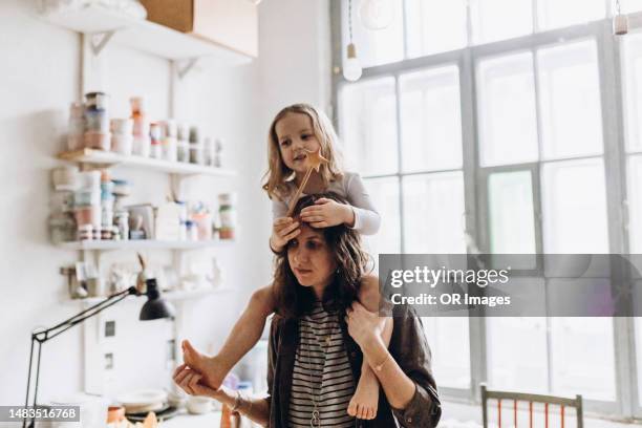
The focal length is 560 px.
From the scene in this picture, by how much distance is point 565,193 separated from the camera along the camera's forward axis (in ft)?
8.40

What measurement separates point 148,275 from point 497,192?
5.52 ft

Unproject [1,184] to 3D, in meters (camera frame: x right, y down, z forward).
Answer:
(-1.21, -0.11, 2.12)

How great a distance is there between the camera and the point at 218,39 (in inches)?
102

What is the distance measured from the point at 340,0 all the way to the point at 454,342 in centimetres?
199

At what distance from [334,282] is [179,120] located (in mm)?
1826

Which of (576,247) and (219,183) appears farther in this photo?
(219,183)

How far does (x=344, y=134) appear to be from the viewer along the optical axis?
319 cm

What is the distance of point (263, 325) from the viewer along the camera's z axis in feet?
4.54

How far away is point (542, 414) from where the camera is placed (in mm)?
2514

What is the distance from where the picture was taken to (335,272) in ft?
4.17

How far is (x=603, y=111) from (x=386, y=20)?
1.37 m

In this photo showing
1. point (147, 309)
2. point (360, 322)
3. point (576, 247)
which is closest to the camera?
point (360, 322)

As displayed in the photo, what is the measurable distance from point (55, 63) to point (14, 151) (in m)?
0.42

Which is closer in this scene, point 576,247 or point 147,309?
point 147,309

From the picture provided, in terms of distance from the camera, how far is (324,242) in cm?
125

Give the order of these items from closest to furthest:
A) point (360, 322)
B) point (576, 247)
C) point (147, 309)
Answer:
point (360, 322)
point (147, 309)
point (576, 247)

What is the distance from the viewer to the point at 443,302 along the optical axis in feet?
5.46

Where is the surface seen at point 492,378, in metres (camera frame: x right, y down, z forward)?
(0.82, 0.79, 2.69)

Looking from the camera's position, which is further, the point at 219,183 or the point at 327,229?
the point at 219,183

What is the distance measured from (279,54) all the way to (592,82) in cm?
171

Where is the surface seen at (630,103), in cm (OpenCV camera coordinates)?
(135, -48, 244)

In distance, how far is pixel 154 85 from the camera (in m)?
2.74
